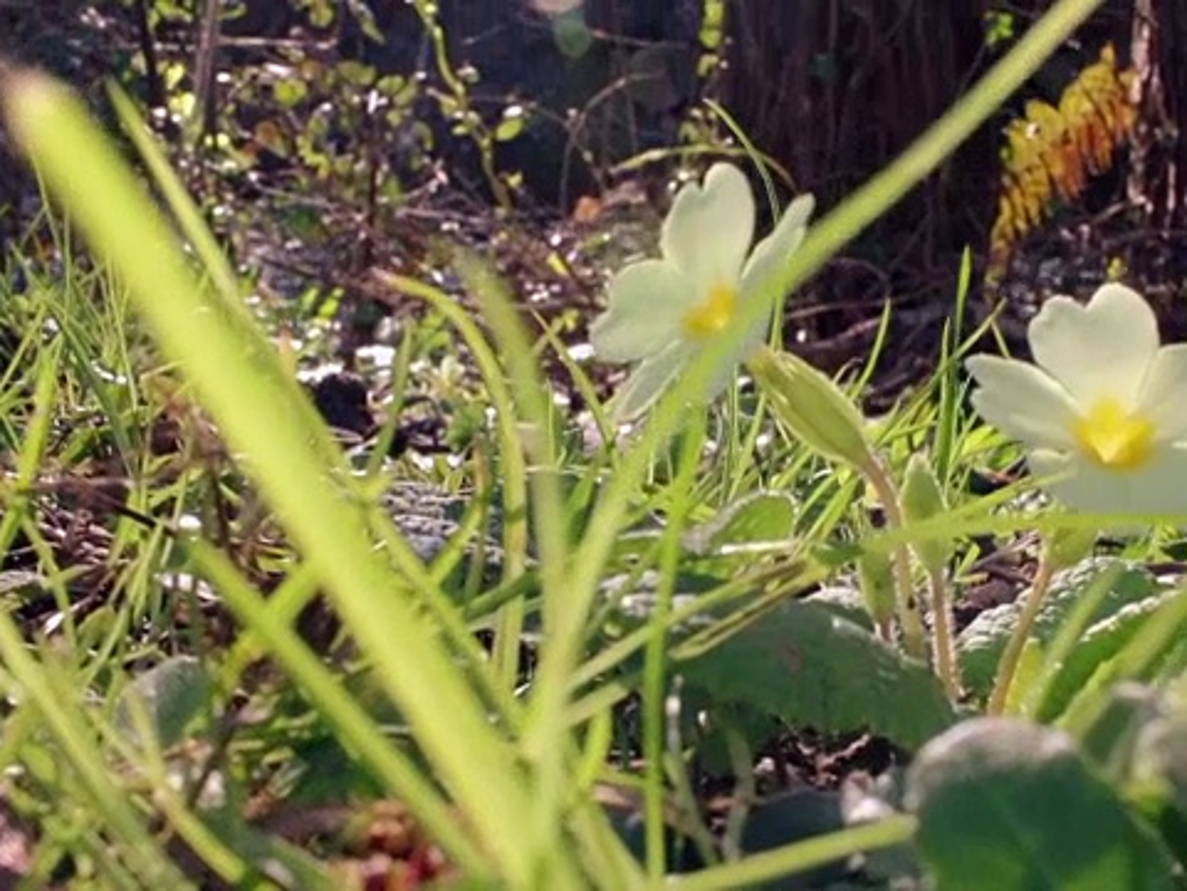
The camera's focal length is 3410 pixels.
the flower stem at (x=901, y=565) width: 0.2 cm.
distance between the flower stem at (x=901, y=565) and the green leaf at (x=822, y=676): 3.2 cm.
